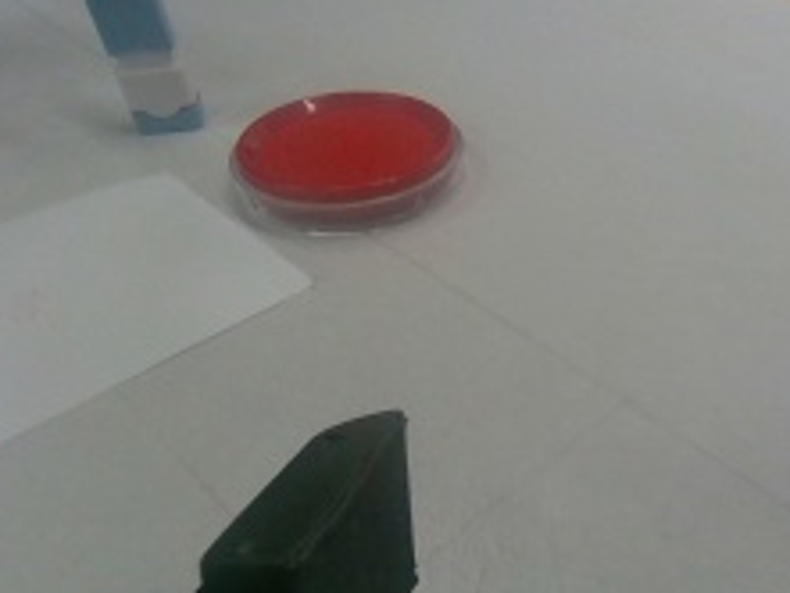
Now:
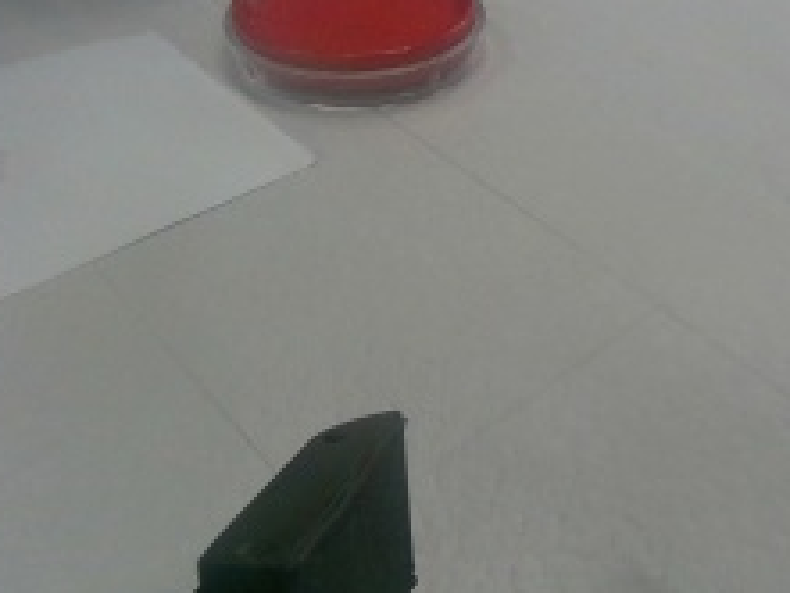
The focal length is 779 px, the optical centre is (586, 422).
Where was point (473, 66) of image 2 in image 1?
[455, 187]
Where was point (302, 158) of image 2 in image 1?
[301, 282]
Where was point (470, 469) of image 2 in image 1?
[456, 561]
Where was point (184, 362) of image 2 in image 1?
[198, 475]
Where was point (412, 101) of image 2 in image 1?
[400, 223]
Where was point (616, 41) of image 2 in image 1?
[583, 156]
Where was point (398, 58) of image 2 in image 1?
[386, 188]
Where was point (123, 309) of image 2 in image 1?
[143, 429]
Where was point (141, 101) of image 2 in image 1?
[156, 237]
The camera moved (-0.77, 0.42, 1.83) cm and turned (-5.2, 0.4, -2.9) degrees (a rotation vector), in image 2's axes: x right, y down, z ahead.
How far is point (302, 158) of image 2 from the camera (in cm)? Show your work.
Match in image 1: (301, 282)
Lens distortion: small
With the camera's turn undone = (301, 282) rotated by (5.2, -0.4, 2.9) degrees = (298, 192)
Shift in y = 192 − 158 = 34 px
Pixels from centre = 192 − 422 = -230 px
Depth = (focal length × move down − pixels from centre × move ahead) ÷ shift = (779 × 0.42 − (-230) × 1.83) ÷ 34 = (327.18 − (-420.9)) ÷ 34 = 748.08 ÷ 34 = 22.0 cm
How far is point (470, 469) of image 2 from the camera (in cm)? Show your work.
Match in image 1: (456, 561)
Lens distortion: small
With the camera's turn undone = (456, 561) rotated by (5.2, -0.4, 2.9) degrees = (447, 482)
Shift in x = 447 − 470 = -23 px
Pixels from centre = 447 − 586 = -139 px
Depth = (focal length × move right − pixels from centre × move ahead) ÷ shift = (779 × (-0.77) − (-139) × 1.83) ÷ (-23) = (-599.83 − (-254.37)) ÷ (-23) = -345.46 ÷ (-23) = 15.0 cm
